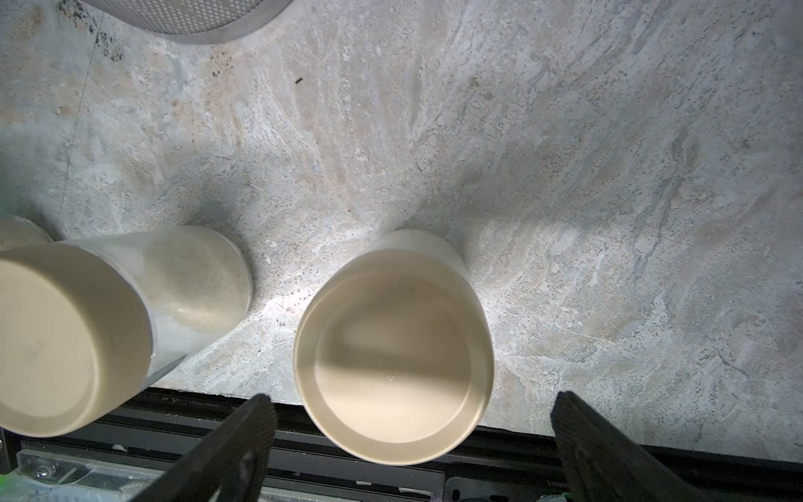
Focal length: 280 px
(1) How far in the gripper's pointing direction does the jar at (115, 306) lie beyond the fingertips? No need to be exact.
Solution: 0.04 metres
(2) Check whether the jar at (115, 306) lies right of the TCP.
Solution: no
